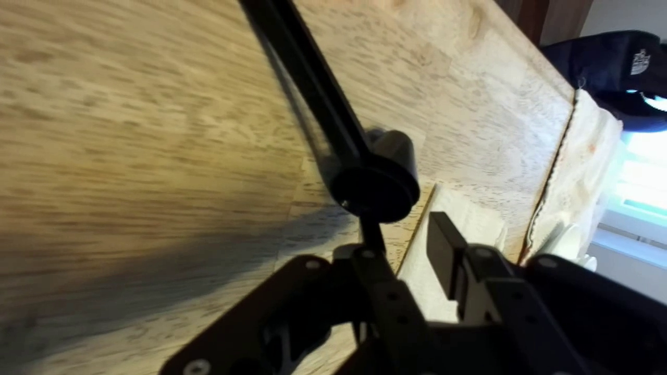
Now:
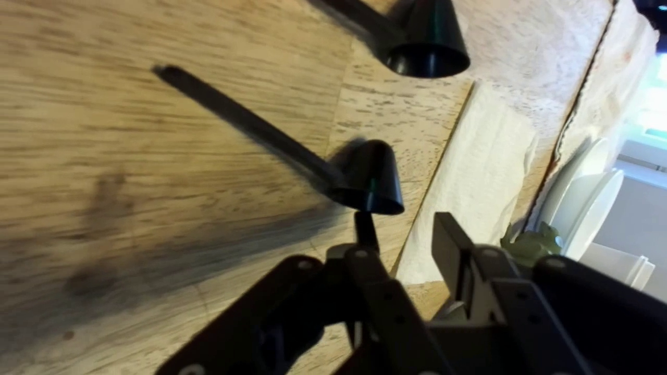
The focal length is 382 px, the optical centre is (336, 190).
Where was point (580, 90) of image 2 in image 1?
[548, 181]
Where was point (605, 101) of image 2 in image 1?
[574, 189]
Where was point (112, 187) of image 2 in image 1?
[22, 330]
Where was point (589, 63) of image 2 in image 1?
[554, 156]
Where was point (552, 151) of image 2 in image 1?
[523, 238]
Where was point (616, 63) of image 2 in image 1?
[581, 155]
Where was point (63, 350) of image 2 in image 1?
out of view
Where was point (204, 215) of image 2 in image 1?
[131, 345]
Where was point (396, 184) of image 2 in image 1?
hidden
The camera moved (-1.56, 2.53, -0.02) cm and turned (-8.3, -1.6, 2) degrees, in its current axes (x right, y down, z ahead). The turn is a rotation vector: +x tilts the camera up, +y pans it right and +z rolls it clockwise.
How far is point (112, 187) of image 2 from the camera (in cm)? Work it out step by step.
In image 1: (22, 330)
Lens distortion: small
Without the rotation = (22, 330) rotated by (8.3, 1.6, -2) degrees = (56, 278)
Shift in y = 278 - 187 = 91 px
Pixels from centre = 278 - 190 = 88 px
Depth = (focal length × move down - pixels from centre × move ahead) / shift = (382 × 2.53 - 88 × (-0.02)) / 91 = (966.46 - (-1.76)) / 91 = 968.22 / 91 = 10.6 cm
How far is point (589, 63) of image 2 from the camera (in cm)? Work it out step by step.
In image 1: (554, 156)
Lens distortion: small
Without the rotation = (554, 156) rotated by (8.3, 1.6, -2) degrees = (572, 90)
Shift in y = 90 - 63 = 27 px
Pixels from centre = 90 - 190 = -100 px
Depth = (focal length × move down - pixels from centre × move ahead) / shift = (382 × 2.53 - (-100) × (-0.02)) / 27 = (966.46 - 2) / 27 = 964.46 / 27 = 35.7 cm
